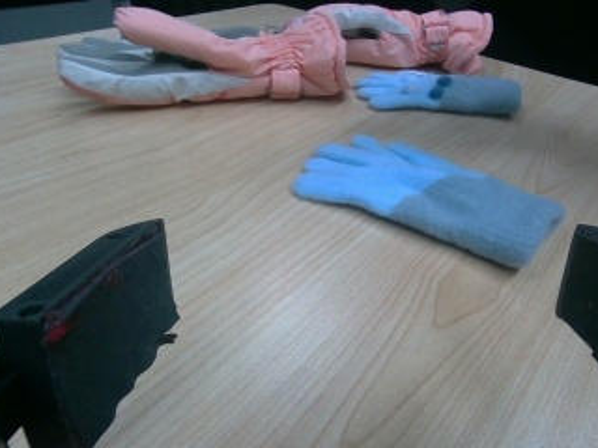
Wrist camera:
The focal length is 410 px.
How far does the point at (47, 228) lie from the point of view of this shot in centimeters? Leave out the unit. 19.7
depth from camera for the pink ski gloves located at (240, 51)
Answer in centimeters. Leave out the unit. 28.9
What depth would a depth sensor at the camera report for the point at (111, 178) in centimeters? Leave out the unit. 23.0
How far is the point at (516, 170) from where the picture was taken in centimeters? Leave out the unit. 24.8
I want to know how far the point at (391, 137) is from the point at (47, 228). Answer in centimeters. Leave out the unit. 20.8
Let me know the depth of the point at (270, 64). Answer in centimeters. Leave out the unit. 29.8
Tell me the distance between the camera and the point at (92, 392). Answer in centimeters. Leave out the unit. 6.9
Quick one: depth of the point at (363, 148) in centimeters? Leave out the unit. 24.8
